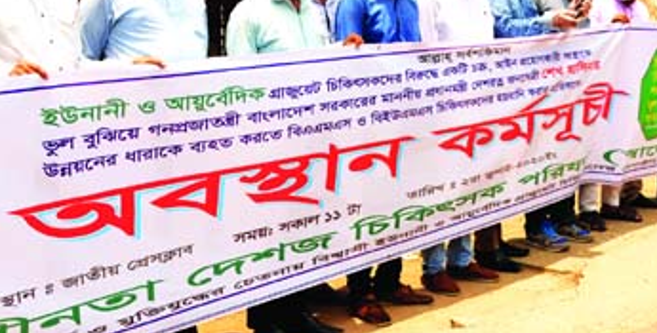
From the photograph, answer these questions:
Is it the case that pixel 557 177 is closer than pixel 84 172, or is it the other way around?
pixel 84 172

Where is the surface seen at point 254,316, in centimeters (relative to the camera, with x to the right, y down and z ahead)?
(-31, 64, 491)

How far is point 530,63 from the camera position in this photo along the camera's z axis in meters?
6.17

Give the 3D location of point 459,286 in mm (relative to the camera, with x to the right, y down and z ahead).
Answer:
(680, 621, 5932)

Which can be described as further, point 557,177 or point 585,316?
point 557,177

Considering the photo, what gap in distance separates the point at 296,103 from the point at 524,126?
1928 mm

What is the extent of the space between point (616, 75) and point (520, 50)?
119 centimetres

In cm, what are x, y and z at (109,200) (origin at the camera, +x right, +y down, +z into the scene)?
(-76, 12, 403)

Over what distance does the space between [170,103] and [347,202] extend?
3.73 ft

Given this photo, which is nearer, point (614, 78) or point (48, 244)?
point (48, 244)

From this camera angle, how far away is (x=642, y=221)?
7.47 meters

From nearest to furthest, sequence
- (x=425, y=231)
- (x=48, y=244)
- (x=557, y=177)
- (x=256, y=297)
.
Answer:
(x=48, y=244)
(x=256, y=297)
(x=425, y=231)
(x=557, y=177)

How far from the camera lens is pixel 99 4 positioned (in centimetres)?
451

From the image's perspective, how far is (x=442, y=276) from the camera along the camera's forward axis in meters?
5.81

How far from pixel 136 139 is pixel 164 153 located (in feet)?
0.47

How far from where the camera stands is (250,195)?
454 cm

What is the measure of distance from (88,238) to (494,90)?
2636 millimetres

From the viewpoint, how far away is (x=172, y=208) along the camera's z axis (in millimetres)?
4248

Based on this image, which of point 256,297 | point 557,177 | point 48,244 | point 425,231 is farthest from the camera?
point 557,177

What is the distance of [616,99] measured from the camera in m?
7.03

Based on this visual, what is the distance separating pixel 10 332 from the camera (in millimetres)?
3788

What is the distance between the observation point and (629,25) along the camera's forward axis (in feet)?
23.1

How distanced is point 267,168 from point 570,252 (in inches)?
102
